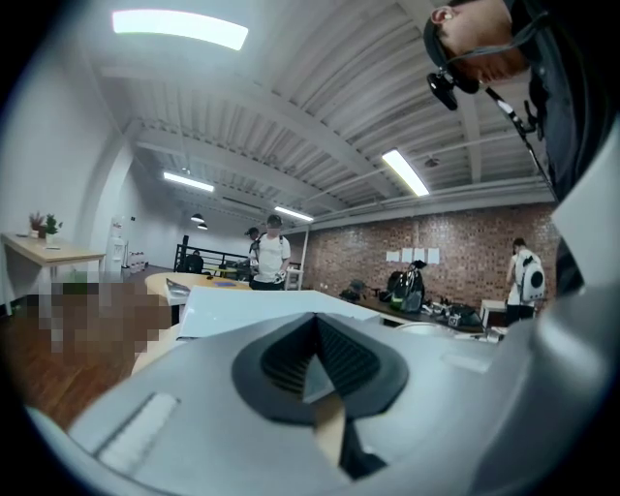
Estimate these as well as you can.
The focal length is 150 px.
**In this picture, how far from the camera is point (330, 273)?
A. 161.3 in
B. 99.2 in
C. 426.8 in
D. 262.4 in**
A

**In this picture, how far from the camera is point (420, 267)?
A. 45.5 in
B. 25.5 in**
A

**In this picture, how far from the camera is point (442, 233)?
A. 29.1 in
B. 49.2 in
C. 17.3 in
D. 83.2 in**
D

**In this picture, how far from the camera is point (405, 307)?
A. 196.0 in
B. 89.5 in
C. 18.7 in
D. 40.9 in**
D

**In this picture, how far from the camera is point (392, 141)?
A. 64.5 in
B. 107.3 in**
A

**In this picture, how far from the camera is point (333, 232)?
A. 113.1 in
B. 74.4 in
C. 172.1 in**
C

